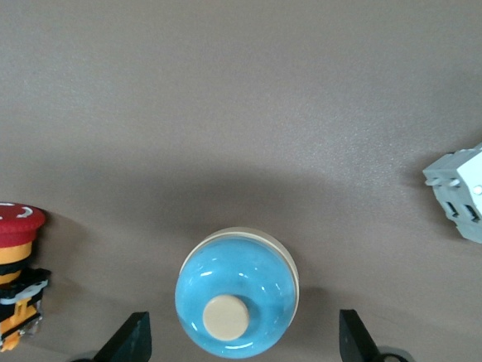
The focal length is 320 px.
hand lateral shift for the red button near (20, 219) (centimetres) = 11.2 to the left
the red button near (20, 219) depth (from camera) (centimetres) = 15.9
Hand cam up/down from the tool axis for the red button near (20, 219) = up
